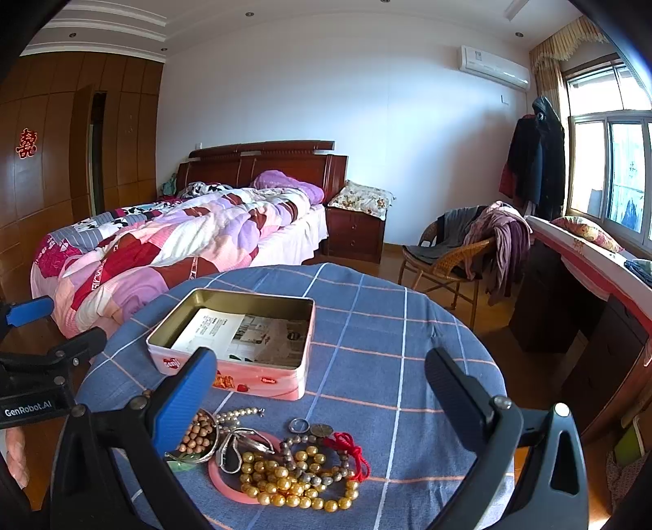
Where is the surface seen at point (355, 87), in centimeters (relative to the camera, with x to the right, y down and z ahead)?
(36.9, -186.4, 189.5)

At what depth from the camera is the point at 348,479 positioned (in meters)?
0.160

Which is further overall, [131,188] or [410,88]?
[131,188]

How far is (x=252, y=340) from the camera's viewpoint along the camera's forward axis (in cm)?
33.7

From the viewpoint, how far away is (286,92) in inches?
81.49

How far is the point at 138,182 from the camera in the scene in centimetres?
254.5

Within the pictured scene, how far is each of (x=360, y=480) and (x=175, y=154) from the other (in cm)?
364.5

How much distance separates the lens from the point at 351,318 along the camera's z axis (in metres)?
0.393

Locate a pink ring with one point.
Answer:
(228, 489)

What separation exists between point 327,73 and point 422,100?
97.6cm

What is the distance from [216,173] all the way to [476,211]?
8.195 feet

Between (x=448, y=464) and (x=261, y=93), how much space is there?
3.028m

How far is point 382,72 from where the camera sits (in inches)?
69.26

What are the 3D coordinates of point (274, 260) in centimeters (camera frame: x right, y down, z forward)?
(-21.9, -8.8, 124.1)

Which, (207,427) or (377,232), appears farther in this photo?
(377,232)

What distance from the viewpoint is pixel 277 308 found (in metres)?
0.374

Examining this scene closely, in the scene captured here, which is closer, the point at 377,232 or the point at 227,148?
the point at 377,232

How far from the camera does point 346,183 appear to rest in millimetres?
2218

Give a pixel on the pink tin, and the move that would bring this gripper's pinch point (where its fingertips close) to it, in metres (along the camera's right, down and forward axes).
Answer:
(261, 376), offset (-0.059, 0.063, 0.106)
